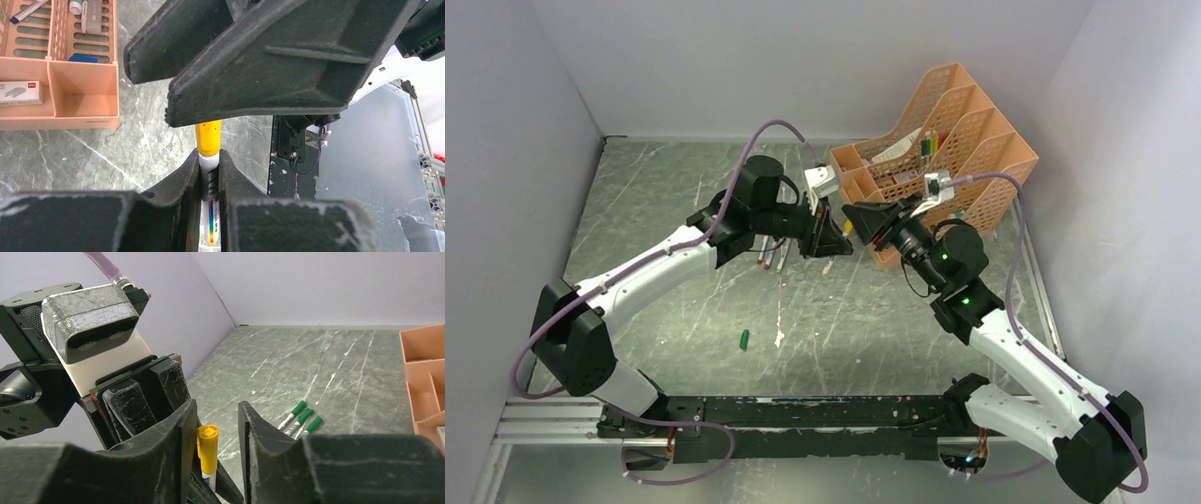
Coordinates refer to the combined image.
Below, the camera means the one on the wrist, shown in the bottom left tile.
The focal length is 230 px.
> What's the fingertip-to-target distance if the target is the yellow cap @ (208, 449), in m? Round it.
0.03 meters
